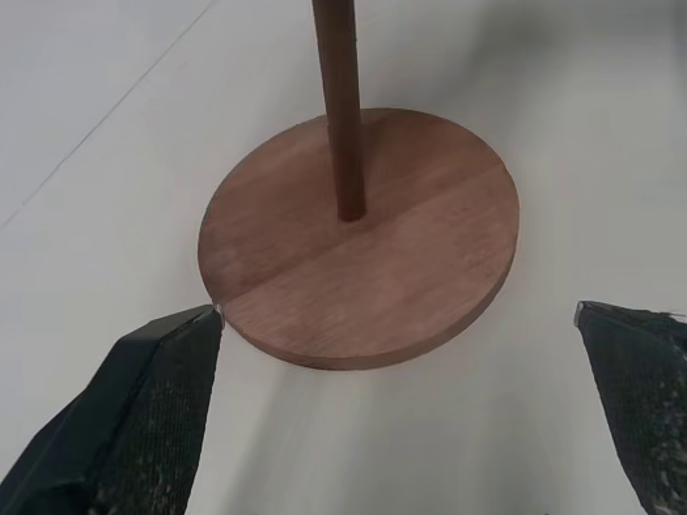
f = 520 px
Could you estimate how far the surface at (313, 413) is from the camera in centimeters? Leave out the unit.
19.0
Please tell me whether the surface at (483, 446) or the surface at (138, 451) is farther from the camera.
surface at (483, 446)
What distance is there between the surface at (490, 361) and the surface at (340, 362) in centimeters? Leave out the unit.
5.5
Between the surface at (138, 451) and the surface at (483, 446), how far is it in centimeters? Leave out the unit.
13.4
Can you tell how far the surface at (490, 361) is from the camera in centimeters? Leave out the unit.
18.8
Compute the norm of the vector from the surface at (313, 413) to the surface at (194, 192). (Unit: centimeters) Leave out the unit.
13.9
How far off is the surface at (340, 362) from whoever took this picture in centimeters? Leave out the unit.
19.5
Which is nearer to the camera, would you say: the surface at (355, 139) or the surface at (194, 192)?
surface at (355, 139)
